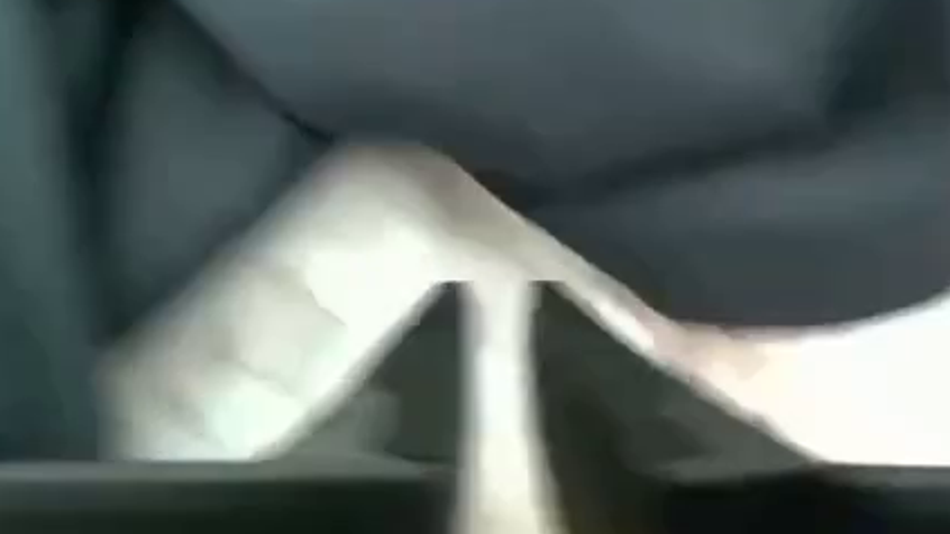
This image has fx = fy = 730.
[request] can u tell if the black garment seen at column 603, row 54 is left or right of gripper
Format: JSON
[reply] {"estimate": "right"}
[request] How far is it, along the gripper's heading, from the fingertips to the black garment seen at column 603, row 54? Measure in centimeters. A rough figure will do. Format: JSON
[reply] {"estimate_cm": 1}
